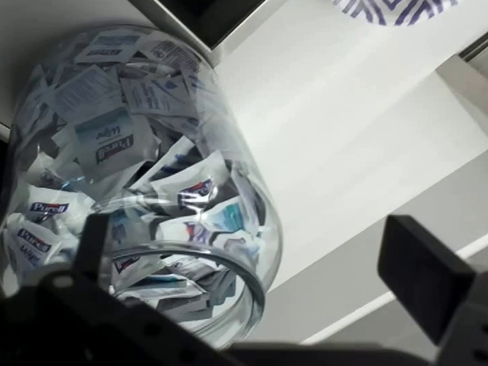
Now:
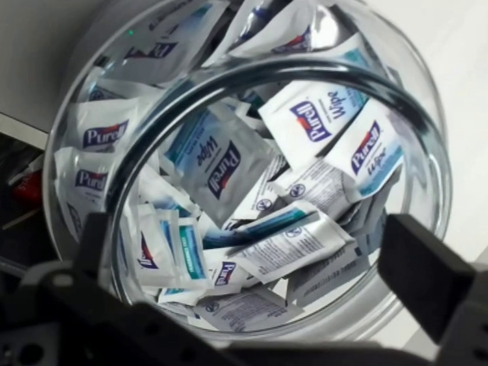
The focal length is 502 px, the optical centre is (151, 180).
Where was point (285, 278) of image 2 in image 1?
[156, 298]
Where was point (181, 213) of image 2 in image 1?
hidden
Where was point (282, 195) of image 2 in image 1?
[164, 266]
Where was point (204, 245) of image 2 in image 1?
hidden
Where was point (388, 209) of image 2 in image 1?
[234, 280]
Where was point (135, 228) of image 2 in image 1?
hidden
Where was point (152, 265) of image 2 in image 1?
hidden
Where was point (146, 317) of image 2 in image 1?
on the gripper
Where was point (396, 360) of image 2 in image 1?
on the gripper
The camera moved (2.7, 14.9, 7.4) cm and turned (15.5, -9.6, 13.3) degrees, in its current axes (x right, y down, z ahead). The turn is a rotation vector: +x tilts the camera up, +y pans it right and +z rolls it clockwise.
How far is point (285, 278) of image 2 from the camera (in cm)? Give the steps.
In image 1: (156, 298)
Lens distortion: small
Without the rotation = (156, 298) rotated by (-15.5, 9.6, -13.3) degrees = (294, 443)
Parallax in y = 443 - 278 = 165 px
Pixels from centre = 443 - 180 = 263 px
Depth = (focal length * move down - pixels from centre * move ahead) / parallax = (502 * 14.9 - 263 * 7.4) / 165 = (7479.8 - 1946.2) / 165 = 5533.6 / 165 = 33.5 cm
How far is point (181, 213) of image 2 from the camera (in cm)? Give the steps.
In image 1: hidden, so can't triangulate
Estimated depth: about 27.7 cm
